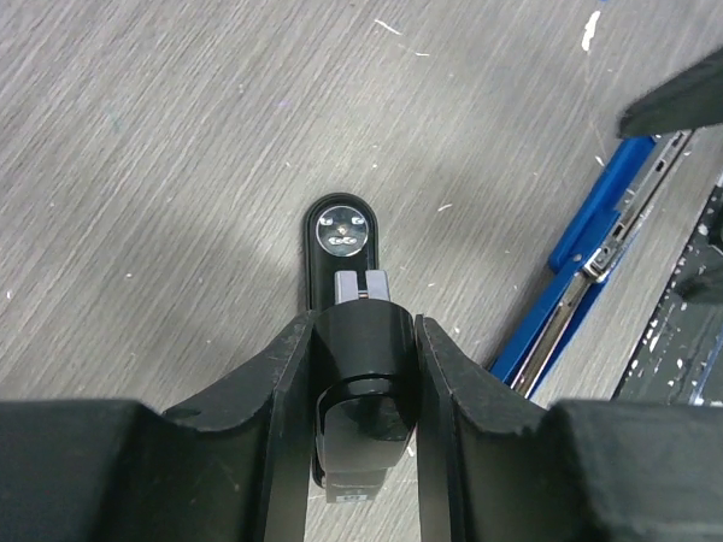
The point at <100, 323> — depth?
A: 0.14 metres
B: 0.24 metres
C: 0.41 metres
B
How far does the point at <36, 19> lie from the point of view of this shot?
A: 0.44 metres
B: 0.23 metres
B
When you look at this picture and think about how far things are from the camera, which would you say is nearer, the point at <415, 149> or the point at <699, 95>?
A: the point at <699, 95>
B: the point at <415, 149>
A
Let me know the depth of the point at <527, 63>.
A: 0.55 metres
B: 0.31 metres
B
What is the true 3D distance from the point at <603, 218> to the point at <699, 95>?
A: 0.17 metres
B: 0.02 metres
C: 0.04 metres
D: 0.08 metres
A
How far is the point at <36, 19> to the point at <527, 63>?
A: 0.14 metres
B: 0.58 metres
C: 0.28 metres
C
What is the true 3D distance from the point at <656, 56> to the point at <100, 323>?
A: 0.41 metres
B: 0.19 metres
A
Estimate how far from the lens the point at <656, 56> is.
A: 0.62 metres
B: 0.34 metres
B
